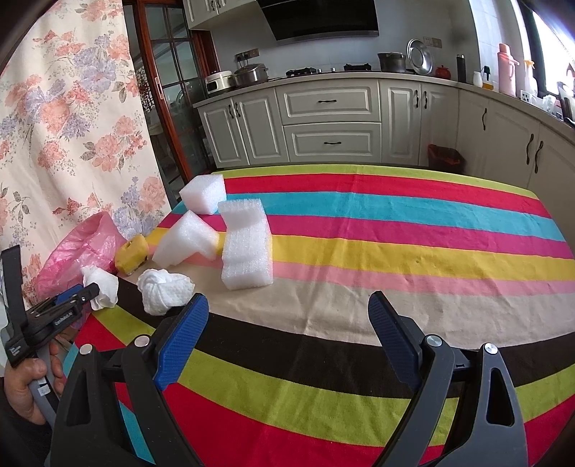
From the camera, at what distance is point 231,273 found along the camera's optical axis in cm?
22.8

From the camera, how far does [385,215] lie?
287mm

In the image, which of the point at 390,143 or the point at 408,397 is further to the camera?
the point at 390,143

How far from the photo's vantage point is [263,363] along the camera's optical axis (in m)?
0.17

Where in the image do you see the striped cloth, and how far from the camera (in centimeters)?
(395, 230), 26.2 centimeters

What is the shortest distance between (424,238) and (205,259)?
290 millimetres

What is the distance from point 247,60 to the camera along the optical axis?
165.8cm

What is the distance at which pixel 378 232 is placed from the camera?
265 mm

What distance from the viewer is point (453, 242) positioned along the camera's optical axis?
0.23m

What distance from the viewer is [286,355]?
175mm

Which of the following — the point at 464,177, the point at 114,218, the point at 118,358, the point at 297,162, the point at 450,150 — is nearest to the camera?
the point at 118,358

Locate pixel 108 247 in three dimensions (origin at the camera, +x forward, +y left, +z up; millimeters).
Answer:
(288, 310, -18)

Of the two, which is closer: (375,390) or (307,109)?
(375,390)

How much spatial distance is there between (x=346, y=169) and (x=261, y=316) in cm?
32.1

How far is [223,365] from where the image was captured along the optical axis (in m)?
0.17

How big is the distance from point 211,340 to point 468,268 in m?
0.29

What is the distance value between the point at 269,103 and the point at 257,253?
1.60m

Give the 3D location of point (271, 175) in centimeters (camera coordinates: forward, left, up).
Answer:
(44.3, 3.4, 12.7)
